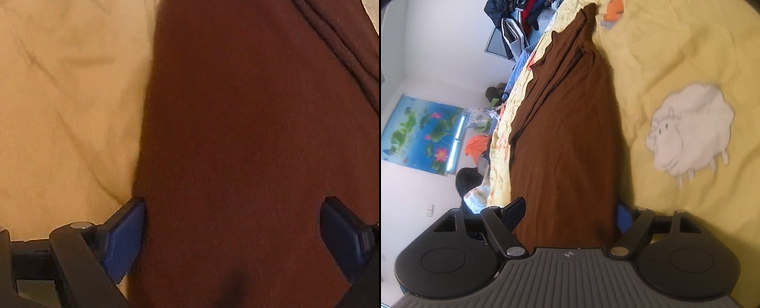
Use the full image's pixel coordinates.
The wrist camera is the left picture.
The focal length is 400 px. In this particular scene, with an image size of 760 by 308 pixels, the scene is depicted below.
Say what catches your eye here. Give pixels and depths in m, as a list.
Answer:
- brown sweater [267,102]: 0.243 m
- yellow bedsheet [0,21]: 0.127 m

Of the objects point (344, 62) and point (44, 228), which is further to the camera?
point (344, 62)

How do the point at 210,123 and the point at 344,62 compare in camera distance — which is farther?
the point at 344,62

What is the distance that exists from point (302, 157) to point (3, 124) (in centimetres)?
19.3

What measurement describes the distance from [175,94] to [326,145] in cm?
15.2

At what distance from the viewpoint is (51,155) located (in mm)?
135

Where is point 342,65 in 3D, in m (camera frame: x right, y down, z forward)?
(0.154, -0.088, 0.376)

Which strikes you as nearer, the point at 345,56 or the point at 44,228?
the point at 44,228

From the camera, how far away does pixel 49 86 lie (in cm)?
14.0

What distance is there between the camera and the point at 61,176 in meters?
0.135

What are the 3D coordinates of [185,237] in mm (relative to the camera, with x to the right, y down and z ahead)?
(-2, 35, 167)

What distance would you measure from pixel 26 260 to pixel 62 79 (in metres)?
0.075

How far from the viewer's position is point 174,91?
187 millimetres

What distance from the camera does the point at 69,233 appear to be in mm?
100

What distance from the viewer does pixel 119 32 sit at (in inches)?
6.73

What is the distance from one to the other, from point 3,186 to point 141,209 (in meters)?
0.050

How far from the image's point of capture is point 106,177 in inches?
5.92

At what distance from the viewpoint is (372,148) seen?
37.6 cm
